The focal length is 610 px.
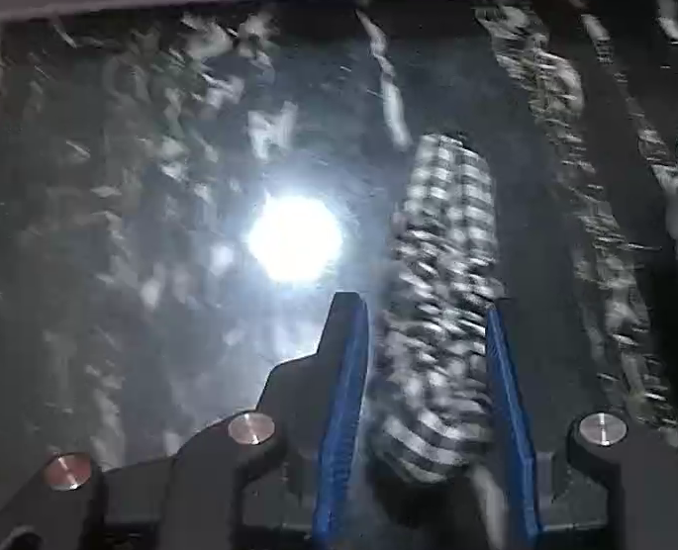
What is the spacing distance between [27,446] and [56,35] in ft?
0.48

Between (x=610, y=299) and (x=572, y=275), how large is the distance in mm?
14

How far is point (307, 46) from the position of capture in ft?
0.68

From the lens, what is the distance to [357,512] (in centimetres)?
14.1

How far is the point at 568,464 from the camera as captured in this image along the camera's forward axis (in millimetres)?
79

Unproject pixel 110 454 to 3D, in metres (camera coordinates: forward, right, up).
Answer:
(0.141, -0.057, -0.047)

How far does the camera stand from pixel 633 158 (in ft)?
0.65

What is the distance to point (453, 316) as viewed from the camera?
13.8cm

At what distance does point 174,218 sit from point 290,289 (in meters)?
0.04

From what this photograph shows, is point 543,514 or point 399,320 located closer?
point 543,514

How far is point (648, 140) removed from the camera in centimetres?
20.3

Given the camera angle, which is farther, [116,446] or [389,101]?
[389,101]

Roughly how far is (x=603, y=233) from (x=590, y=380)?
51 millimetres

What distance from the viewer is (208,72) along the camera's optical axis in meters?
0.20

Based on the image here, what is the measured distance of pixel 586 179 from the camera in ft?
0.63

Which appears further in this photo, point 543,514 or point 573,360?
point 573,360

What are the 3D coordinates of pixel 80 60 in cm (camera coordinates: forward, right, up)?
(19.3, -9.4, 7.1)

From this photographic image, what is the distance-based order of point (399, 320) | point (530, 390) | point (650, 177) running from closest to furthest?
1. point (530, 390)
2. point (399, 320)
3. point (650, 177)

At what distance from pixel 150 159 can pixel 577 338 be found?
0.451 feet

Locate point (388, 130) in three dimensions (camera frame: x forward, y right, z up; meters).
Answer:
(0.193, 0.016, 0.047)

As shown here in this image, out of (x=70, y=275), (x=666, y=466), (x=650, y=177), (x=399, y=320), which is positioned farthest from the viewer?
(x=650, y=177)

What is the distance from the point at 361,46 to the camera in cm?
20.8

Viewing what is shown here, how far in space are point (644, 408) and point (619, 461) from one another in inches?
3.85
